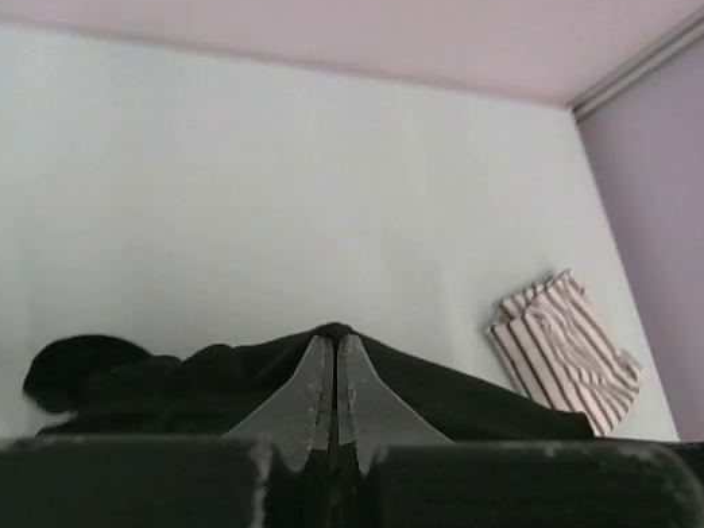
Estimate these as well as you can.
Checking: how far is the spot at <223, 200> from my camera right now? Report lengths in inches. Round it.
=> around 21 inches
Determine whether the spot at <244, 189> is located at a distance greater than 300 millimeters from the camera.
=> yes
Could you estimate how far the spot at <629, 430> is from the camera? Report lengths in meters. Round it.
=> around 0.71 meters
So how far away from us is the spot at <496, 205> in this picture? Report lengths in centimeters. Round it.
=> around 73 centimeters
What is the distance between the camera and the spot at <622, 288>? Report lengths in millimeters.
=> around 802 millimeters
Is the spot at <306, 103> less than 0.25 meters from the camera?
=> no
